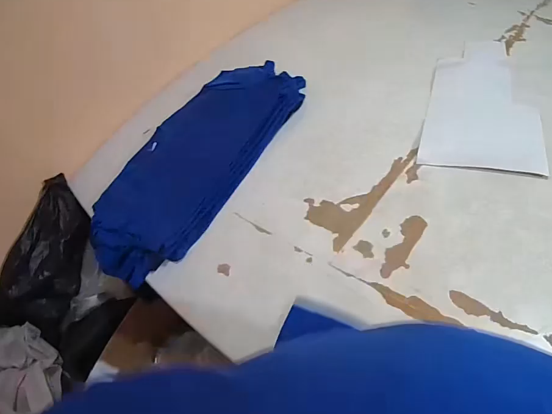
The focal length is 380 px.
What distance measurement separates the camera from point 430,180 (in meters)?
0.657

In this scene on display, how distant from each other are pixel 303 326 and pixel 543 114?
0.693m

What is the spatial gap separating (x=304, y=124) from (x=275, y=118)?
0.071 m

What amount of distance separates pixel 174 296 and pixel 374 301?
37.2 cm

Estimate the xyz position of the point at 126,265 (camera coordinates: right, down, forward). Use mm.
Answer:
(-327, 113, 757)

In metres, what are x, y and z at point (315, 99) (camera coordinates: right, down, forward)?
(0.090, -0.278, 0.945)

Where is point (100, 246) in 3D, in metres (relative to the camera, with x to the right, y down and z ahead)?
(-0.405, 0.075, 0.782)

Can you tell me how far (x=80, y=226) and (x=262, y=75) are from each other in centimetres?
69.9

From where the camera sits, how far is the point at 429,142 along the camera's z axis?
71.5 cm

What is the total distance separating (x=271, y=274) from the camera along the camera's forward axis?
25.10 inches

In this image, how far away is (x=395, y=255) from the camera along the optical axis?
0.582 m

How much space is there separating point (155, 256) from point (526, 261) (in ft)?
2.238

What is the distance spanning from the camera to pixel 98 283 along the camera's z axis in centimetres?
107.7

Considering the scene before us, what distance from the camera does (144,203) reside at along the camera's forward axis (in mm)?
801

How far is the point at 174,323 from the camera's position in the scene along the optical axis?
992 mm

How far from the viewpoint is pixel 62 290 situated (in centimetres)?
104.7

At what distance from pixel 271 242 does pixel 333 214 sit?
4.84 inches

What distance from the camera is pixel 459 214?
591mm
